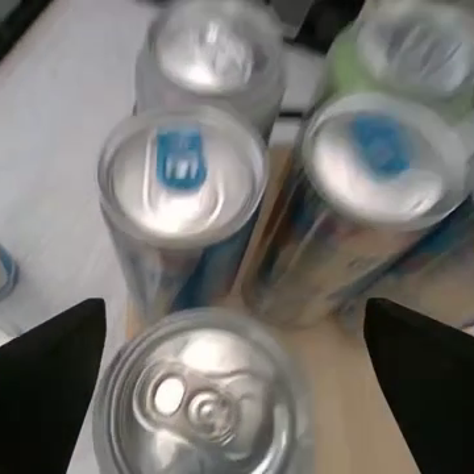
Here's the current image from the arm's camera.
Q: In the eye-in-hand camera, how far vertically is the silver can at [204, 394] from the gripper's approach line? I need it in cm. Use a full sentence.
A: Looking through the wrist camera, the vertical separation between the gripper's forward line and the silver can at [204, 394] is 2.2 cm down.
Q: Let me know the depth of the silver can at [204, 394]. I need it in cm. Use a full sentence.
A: The photo places the silver can at [204, 394] at a depth of 11.4 cm.
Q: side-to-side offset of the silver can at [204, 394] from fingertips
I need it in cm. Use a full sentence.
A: The left/right gap between the gripper fingers and the silver can at [204, 394] measures 0.7 cm to the left.
